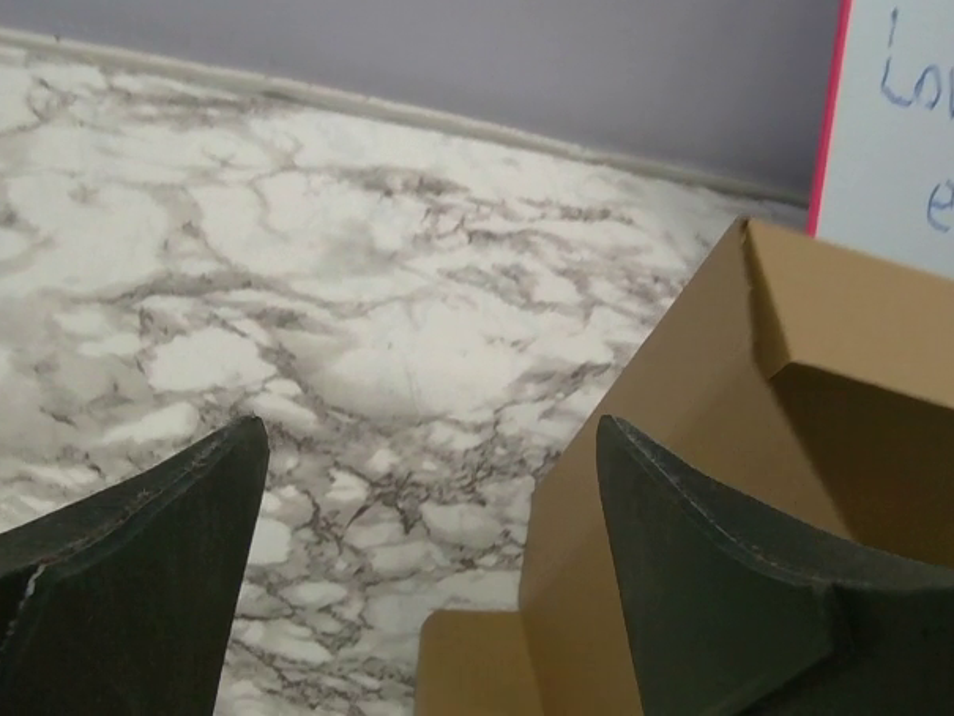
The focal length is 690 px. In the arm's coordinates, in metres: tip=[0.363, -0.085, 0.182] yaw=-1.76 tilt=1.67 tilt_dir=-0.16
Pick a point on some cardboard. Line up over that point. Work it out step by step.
Cardboard: at (825, 361)
Going straight down, the gripper lands at: (303, 690)
Gap right in the picture ≈ 0.106 m
Gap up in the picture ≈ 0.036 m
Picture right, in the arm's axes = (cos(yaw), sin(yaw)) = (cos(-1.76), sin(-1.76)) = (-0.188, -0.982)
Picture up, in the arm's axes = (-sin(yaw), cos(yaw)) = (0.982, -0.188)
Move = gap right × picture right + gap up × picture up = 0.106 × (-0.188, -0.982) + 0.036 × (0.982, -0.188) = (0.015, -0.111) m
Target = tip + move = (0.363, -0.085) + (0.015, -0.111) = (0.378, -0.196) m
Distance to move = √(0.015² + (-0.111)²) = 0.112 m
Lined up before the move (within 0.02 m)? 0.112 ≥ 0.02, so no
